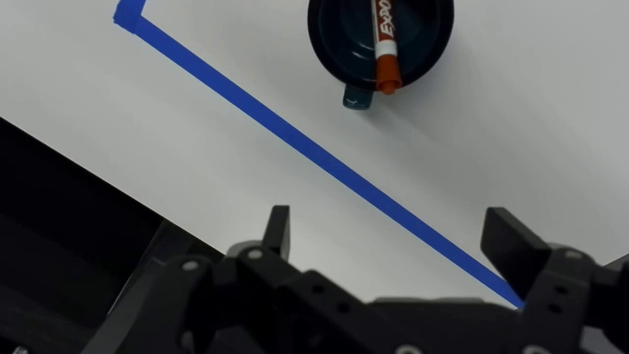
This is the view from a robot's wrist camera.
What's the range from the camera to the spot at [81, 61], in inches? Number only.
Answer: 16.8
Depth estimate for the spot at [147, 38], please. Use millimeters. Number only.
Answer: 396
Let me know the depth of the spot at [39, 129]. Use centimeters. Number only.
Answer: 49.9
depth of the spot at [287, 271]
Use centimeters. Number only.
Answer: 10.4
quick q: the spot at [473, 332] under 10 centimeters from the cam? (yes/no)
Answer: Yes.
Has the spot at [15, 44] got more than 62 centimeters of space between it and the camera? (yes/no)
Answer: No.
